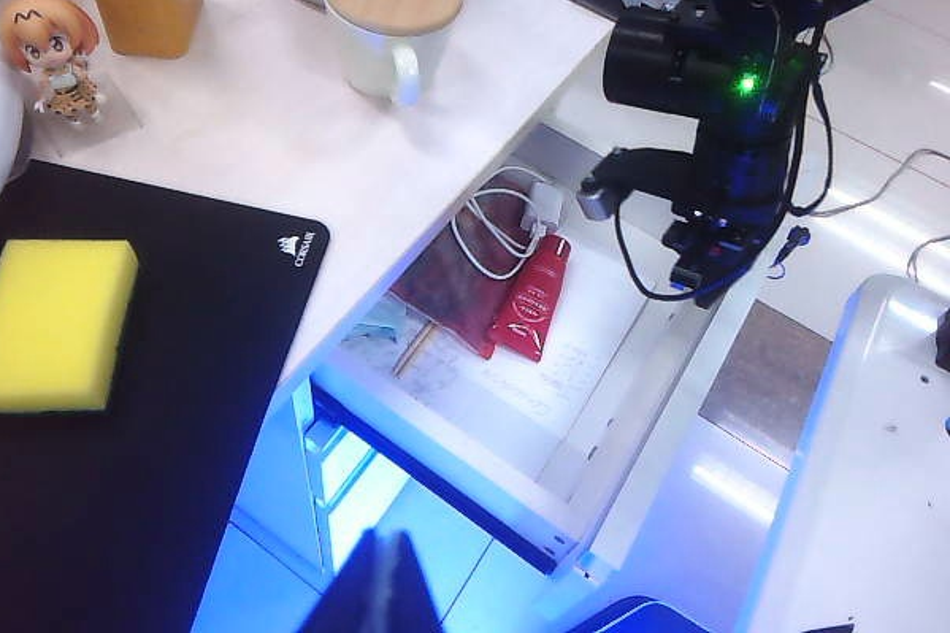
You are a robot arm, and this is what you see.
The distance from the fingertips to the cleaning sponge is 37.0 centimetres.
